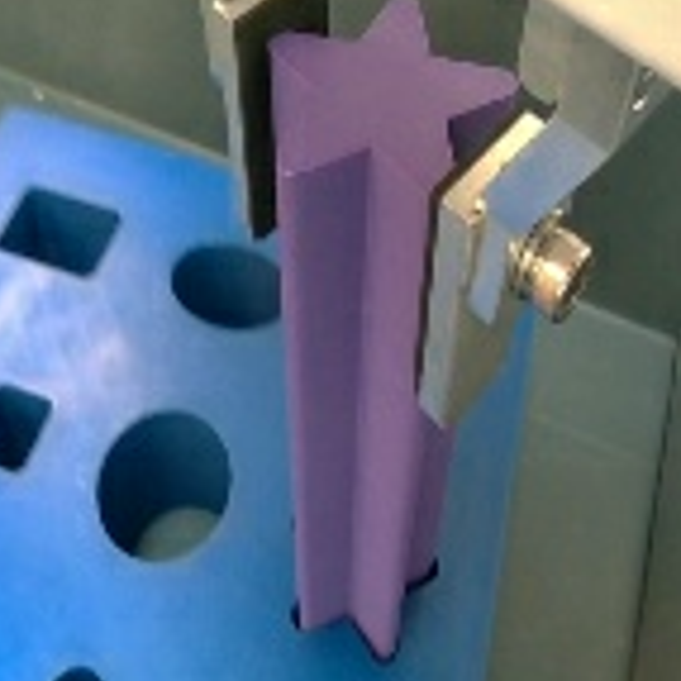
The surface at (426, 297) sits 126 millimeters from the camera.
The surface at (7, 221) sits 291 millimeters from the camera.
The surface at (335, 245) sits 135 millimeters from the camera.
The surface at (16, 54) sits 404 millimeters from the camera.
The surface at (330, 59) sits 140 millimeters from the camera.
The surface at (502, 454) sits 247 millimeters from the camera.
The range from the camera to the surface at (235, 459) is 242 millimeters.
